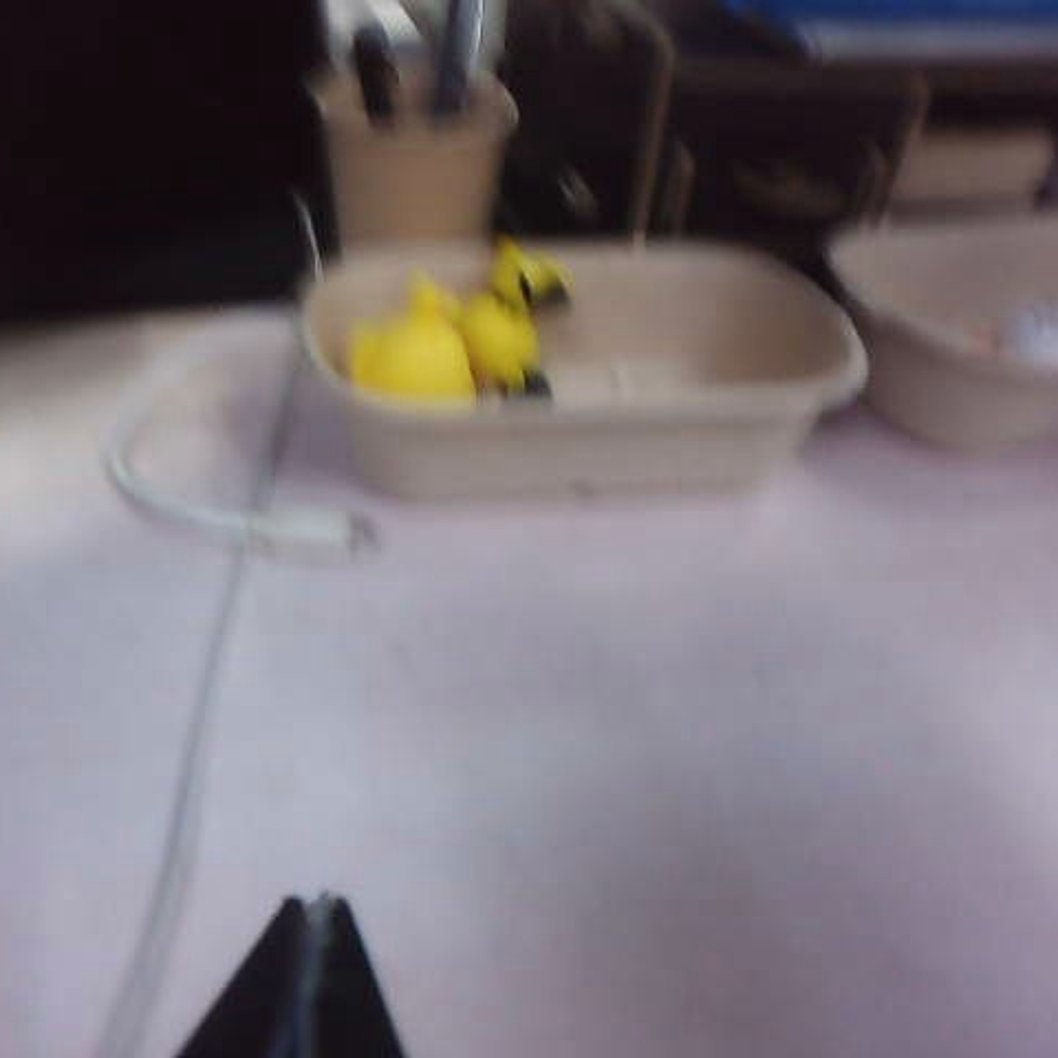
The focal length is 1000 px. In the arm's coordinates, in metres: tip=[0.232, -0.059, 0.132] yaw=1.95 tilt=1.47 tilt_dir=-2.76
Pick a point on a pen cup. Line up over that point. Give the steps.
Pen cup: pixel (411, 177)
Spot straight below the gripper: below the picture
Error right in the picture ≈ 0.004 m
Error up in the picture ≈ 0.306 m
Picture right, in the arm's axes = (cos(yaw), sin(yaw)) = (cos(1.95), sin(1.95)) = (-0.370, 0.929)
Picture up, in the arm's axes = (-sin(yaw), cos(yaw)) = (-0.929, -0.370)
Move = error right · picture right + error up · picture up = 0.004 · (-0.370, 0.929) + 0.306 · (-0.929, -0.370) = (-0.286, -0.110) m
Target = tip + move = (0.232, -0.059) + (-0.286, -0.110) = (-0.054, -0.169) m
Distance to move = √((-0.286)² + (-0.110)²) = 0.306 m
Already lined up (within 0.02 m)? 0.306 ≥ 0.02, so no
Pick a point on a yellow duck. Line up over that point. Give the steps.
Yellow duck: pixel (411, 358)
Spot straight below the gripper: below the picture
Error right in the picture ≈ 0.005 m
Error up in the picture ≈ 0.235 m
Picture right, in the arm's axes = (cos(yaw), sin(yaw)) = (cos(1.95), sin(1.95)) = (-0.370, 0.929)
Picture up, in the arm's axes = (-sin(yaw), cos(yaw)) = (-0.929, -0.370)
Move = error right · picture right + error up · picture up = 0.005 · (-0.370, 0.929) + 0.235 · (-0.929, -0.370) = (-0.220, -0.082) m
Target = tip + move = (0.232, -0.059) + (-0.220, -0.082) = (0.012, -0.141) m
Distance to move = √((-0.220)² + (-0.082)²) = 0.235 m
Already lined up (within 0.02 m)? 0.235 ≥ 0.02, so no
